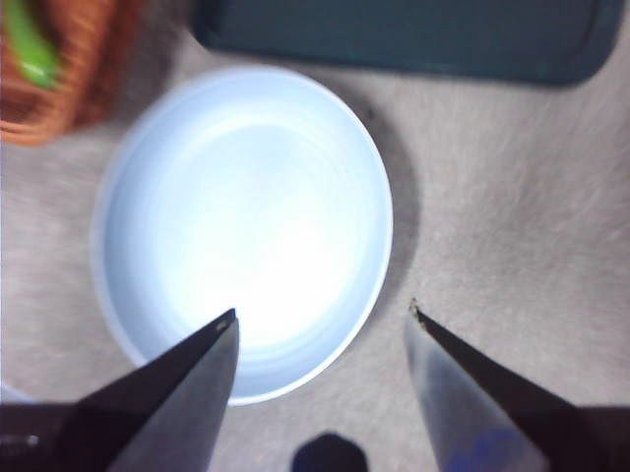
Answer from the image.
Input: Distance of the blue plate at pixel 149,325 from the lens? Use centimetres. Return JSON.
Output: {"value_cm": 30.2}
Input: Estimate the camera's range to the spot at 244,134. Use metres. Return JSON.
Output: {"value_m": 0.301}
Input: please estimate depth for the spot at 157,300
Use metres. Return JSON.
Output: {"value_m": 0.310}
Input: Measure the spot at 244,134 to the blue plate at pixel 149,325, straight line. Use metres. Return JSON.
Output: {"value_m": 0.146}
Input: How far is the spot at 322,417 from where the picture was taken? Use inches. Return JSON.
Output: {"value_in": 10.3}
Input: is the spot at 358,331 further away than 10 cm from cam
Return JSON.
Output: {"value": true}
